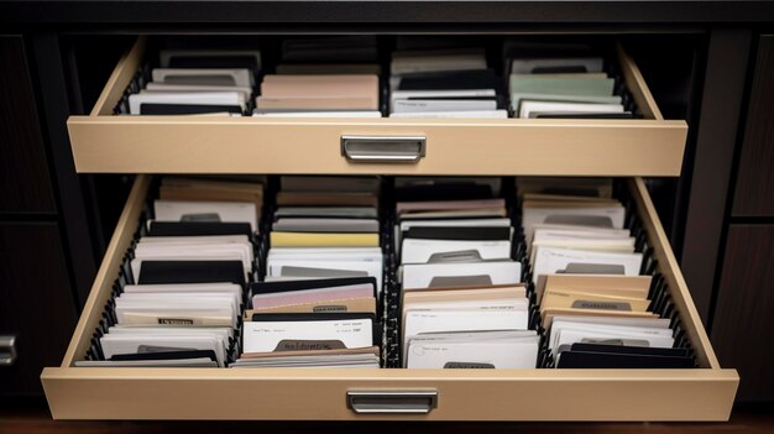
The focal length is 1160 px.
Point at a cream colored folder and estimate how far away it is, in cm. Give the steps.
Location: (590, 313)
Endpoints: (540, 315), (655, 313)
Size in pixels = √((655 - 540)² + (315 - 313)²) = 115 px
True size ≈ 13.3 cm
Distance from the camera = focal length × true size / size in pixels = 1160 × 13.3 / 115 = 134.2 cm
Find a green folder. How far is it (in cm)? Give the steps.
Location: (561, 99)
Endpoints: (511, 99), (620, 99)
Size in pixels = 620 - 511 = 109 px
True size ≈ 13.5 cm
Distance from the camera = focal length × true size / size in pixels = 1160 × 13.5 / 109 = 143.7 cm
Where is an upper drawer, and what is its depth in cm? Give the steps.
Location: (370, 136)
Endpoints: (73, 136), (681, 141)
Size in pixels = √((681 - 73)² + (141 - 136)²) = 608 px
True size ≈ 66.8 cm
Distance from the camera = focal length × true size / size in pixels = 1160 × 66.8 / 608 = 127.4 cm
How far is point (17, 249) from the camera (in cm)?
142.9
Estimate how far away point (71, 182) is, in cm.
138.2
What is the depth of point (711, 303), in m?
1.46
